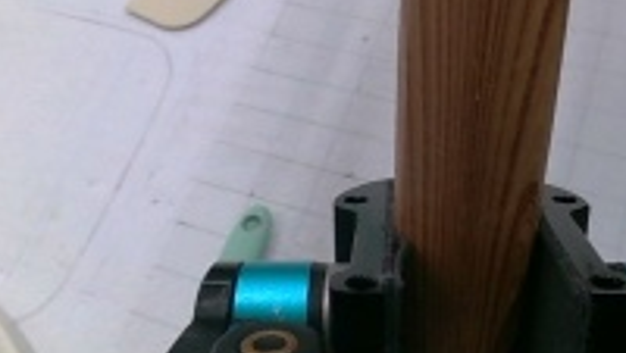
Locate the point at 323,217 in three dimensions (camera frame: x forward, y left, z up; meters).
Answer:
(0.267, -0.005, -0.016)

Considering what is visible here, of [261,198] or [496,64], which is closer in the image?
[496,64]

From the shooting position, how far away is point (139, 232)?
278 mm

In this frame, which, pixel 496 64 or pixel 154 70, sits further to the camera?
pixel 154 70

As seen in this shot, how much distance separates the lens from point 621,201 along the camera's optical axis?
249 millimetres

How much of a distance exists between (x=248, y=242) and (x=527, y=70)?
0.650 ft

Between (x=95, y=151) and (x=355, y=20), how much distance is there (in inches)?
5.01

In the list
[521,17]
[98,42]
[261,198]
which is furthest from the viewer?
[98,42]

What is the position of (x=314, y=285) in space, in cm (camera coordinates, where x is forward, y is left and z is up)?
(7.8, 0.0, -1.3)

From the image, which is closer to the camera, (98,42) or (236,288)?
(236,288)

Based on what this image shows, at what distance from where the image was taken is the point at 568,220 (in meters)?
0.086

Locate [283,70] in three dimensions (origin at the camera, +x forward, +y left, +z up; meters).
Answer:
(0.304, 0.012, 0.047)

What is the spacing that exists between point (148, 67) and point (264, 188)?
8.6cm

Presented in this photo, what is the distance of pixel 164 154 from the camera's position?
29.3 centimetres

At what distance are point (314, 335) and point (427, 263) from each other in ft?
0.069

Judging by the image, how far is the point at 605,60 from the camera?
11.02 inches

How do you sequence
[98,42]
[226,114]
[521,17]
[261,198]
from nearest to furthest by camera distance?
[521,17]
[261,198]
[226,114]
[98,42]

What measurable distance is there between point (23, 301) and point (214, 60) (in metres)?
0.127

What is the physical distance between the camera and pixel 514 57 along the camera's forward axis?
0.234 feet

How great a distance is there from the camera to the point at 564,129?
0.878 ft

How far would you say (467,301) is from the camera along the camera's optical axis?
0.275 ft

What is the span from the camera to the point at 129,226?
0.280m

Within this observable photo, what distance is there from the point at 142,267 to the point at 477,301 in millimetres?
206
